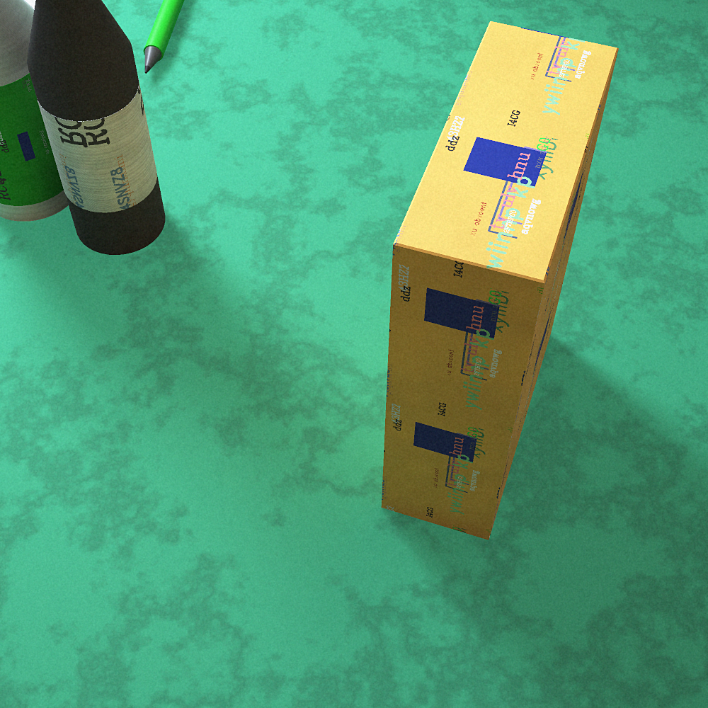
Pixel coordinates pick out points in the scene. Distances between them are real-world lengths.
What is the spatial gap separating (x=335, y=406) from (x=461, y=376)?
174 mm

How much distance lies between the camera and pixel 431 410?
51.9cm

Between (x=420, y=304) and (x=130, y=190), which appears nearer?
(x=420, y=304)

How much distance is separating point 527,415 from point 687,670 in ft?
0.550

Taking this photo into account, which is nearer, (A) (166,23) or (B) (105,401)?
(B) (105,401)

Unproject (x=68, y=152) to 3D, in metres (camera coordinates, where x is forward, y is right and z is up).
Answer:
(0.653, -0.170, 0.120)

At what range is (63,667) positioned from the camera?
556 mm

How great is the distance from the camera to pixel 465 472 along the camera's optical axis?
55.2cm

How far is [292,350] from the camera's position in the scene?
676 mm

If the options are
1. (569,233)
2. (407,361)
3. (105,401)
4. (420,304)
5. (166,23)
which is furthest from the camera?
(166,23)

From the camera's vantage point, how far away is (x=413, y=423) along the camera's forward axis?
53.3 cm

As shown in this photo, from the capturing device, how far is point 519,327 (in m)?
0.450

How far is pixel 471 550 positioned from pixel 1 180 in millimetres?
382

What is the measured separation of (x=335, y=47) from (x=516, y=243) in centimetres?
46.5

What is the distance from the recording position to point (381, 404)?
652 millimetres

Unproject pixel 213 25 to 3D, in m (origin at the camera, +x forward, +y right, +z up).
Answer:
(0.866, -0.111, 0.259)

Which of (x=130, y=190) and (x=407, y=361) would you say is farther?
(x=130, y=190)

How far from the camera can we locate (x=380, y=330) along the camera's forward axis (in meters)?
0.685

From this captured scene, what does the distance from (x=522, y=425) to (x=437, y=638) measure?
0.450ft

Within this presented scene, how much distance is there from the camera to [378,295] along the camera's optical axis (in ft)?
2.304

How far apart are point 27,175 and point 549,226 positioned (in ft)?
1.310

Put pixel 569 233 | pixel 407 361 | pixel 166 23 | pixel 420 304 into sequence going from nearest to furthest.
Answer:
pixel 420 304
pixel 407 361
pixel 569 233
pixel 166 23

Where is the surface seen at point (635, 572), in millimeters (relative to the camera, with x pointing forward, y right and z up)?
(588, 151, -117)
